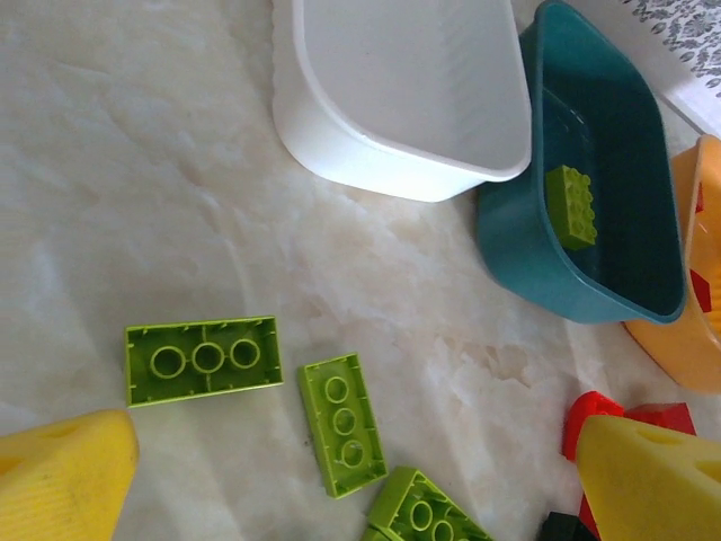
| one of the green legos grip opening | 3 cm |
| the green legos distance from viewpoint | 22 cm |
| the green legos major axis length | 6 cm |
